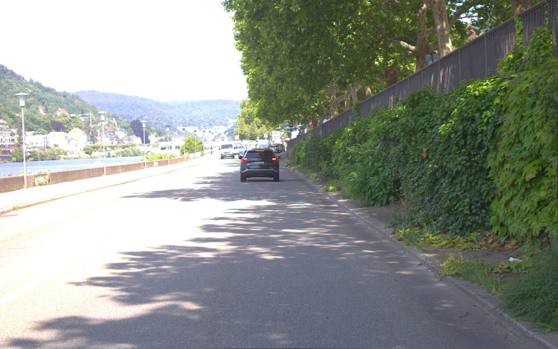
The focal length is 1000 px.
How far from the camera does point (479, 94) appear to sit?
1304 centimetres

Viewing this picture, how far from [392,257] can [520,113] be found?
230cm

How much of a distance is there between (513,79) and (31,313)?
6.94 meters

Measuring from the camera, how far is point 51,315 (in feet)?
27.1

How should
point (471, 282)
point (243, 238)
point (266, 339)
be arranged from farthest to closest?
point (243, 238) > point (471, 282) > point (266, 339)

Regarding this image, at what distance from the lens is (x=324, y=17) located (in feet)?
133

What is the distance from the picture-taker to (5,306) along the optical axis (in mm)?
8704

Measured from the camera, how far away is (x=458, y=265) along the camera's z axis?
34.7 feet

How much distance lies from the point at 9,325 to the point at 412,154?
1108cm

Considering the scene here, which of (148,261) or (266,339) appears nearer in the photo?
(266,339)

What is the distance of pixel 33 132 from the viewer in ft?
136

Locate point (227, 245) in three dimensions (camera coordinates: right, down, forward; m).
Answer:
(-0.68, 1.01, 13.60)

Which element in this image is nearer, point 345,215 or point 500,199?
point 500,199

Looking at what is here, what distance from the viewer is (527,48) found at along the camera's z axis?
42.9 ft

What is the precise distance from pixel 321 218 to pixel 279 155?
26.2m

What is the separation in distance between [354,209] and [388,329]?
1359 cm

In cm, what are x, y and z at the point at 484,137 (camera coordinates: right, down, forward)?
(275, -44, 1324)

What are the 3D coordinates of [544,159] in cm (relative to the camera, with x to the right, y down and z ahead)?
(301, -13, 1120)

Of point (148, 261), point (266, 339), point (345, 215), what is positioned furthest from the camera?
point (345, 215)

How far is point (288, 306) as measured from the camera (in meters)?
8.72

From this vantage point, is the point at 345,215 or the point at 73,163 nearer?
the point at 345,215

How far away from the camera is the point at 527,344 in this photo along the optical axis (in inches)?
280

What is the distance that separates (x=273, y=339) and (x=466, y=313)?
194cm
